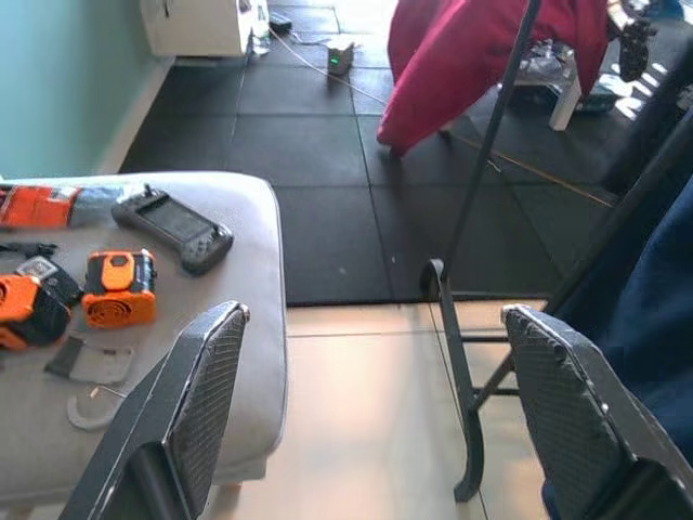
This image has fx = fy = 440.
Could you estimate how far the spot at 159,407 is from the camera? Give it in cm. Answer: Approximately 7 centimeters
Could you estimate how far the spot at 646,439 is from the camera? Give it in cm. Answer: Approximately 7 centimeters
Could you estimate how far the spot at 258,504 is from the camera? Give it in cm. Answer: Approximately 76 centimeters
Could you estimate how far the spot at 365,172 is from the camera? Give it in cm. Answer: Approximately 139 centimeters
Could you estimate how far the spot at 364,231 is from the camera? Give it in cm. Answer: Approximately 122 centimeters
